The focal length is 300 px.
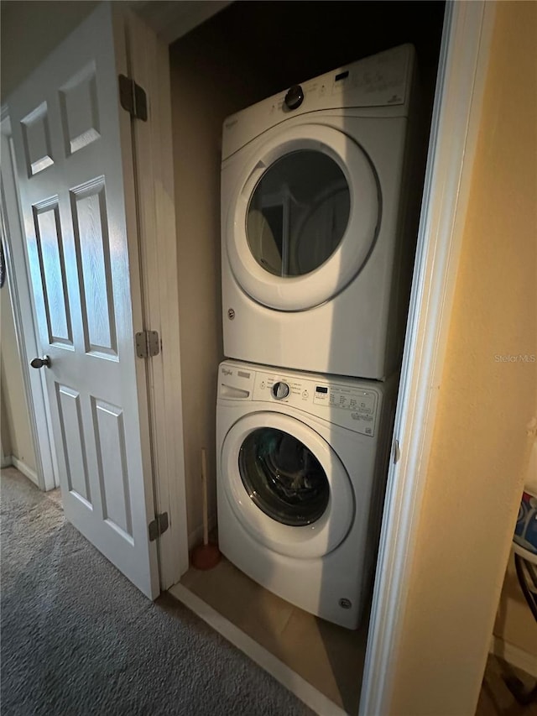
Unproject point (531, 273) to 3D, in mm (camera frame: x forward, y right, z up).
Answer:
(529, 458, 147)

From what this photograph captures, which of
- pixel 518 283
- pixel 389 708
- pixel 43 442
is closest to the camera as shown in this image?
pixel 518 283

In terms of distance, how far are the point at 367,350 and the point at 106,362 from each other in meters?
0.90

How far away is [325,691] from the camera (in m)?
0.95

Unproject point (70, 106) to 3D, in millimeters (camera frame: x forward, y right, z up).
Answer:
(1007, -657, 833)

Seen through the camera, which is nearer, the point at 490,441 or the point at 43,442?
the point at 490,441

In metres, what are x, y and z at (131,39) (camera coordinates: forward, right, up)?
(0.86, -0.39, 0.90)

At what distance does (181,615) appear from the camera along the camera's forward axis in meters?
1.14

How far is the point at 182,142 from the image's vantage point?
1.13 meters

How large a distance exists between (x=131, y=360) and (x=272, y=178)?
2.55 feet

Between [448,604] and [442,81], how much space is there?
104 centimetres

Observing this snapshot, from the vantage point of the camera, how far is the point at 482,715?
2.88 feet

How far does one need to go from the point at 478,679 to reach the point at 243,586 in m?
0.86

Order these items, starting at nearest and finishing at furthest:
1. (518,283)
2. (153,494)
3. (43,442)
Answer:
(518,283), (153,494), (43,442)

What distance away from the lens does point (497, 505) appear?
1.98ft

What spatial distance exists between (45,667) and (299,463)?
1055 mm

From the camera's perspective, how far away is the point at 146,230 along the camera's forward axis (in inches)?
38.0

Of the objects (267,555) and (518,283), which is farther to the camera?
(267,555)

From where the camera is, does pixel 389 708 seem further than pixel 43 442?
No

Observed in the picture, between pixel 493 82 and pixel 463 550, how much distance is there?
864mm

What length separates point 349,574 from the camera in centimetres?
100

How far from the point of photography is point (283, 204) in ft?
3.50

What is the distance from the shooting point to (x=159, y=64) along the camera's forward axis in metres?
0.92
